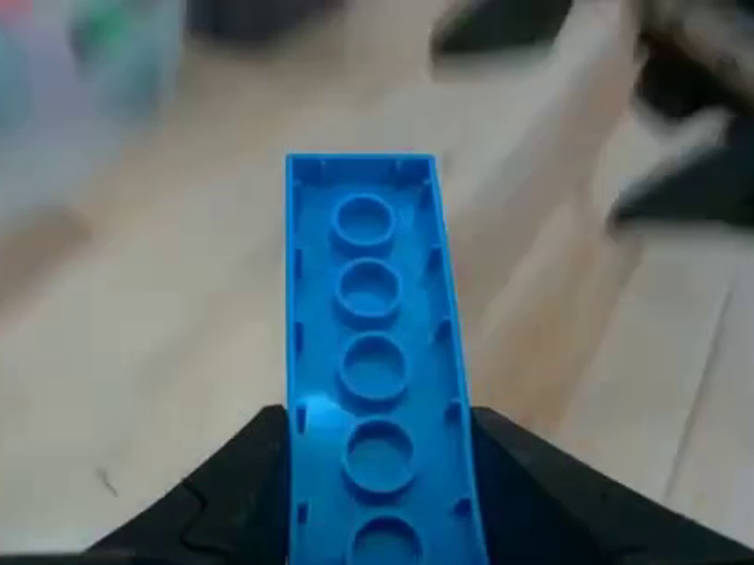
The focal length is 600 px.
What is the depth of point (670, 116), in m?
0.20
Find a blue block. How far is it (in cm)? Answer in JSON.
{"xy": [376, 392], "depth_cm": 10.3}
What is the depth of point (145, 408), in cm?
18.8
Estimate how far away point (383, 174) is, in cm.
12.7
